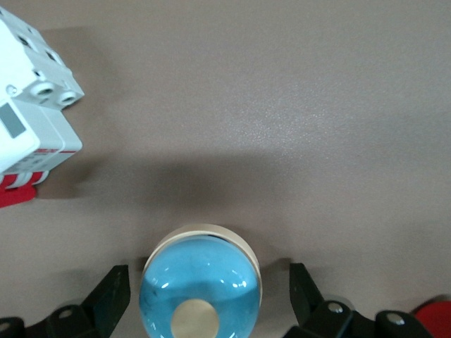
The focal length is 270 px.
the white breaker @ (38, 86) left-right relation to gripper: left
